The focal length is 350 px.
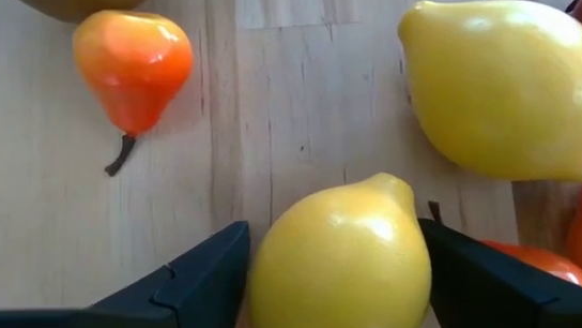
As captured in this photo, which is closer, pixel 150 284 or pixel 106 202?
pixel 150 284

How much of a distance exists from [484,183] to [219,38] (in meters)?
0.093

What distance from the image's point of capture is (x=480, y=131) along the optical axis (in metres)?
0.078

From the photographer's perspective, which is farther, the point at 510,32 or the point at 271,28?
the point at 271,28

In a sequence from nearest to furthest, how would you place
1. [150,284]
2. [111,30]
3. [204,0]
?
[150,284] → [111,30] → [204,0]

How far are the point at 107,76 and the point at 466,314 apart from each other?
10.5 centimetres

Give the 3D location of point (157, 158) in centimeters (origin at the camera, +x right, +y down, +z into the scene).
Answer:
(-4.0, -0.2, 10.5)

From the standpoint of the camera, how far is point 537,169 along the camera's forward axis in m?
0.079

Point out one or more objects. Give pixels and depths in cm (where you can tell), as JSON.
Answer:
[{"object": "yellow lemon", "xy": [342, 274]}, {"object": "orange pear-shaped fruit", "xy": [132, 59], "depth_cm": 9.0}]

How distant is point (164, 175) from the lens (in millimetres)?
105

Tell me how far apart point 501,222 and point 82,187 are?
4.95 inches

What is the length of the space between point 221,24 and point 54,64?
53 mm

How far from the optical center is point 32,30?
111 millimetres

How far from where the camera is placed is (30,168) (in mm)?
106

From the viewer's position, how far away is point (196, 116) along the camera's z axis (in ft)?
0.350

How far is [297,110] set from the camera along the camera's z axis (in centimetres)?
10.6

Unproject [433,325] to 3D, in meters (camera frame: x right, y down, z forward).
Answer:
(0.042, 0.047, 0.098)

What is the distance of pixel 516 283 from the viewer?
0.206 feet
